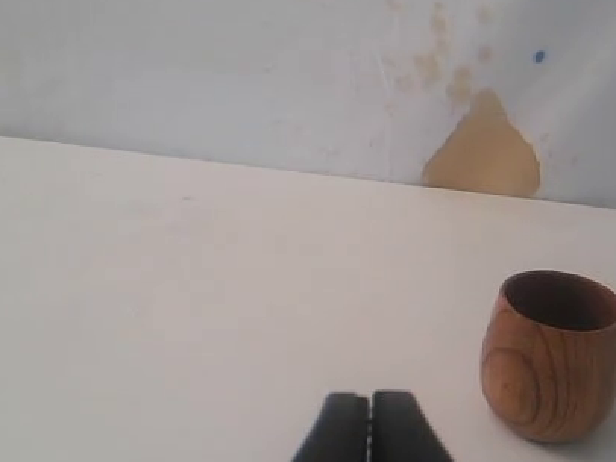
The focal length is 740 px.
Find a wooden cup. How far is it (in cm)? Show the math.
Pixel: (583, 314)
Edge pixels: (541, 442), (563, 273)
Size in the image = sqrt((563 - 541)^2 + (442 - 273)^2) = 170 px
Actual size: about 9.6 cm
Distance from the camera = focal length * actual size / size in the image = 740 * 9.6 / 170 = 41.8 cm
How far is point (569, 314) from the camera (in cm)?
42.9
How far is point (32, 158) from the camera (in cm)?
76.6
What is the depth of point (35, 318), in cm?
49.7
